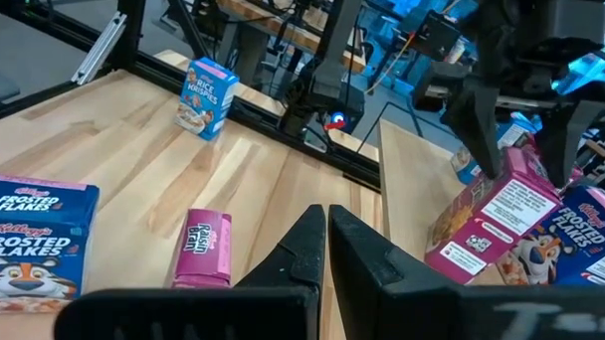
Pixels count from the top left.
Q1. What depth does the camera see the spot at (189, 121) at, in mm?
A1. About 565mm

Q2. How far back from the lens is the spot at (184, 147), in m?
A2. About 0.54m

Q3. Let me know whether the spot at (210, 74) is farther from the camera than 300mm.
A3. Yes

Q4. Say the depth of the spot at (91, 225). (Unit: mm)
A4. About 268mm

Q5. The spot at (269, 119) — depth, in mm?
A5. About 693mm

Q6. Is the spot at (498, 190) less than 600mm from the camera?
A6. Yes

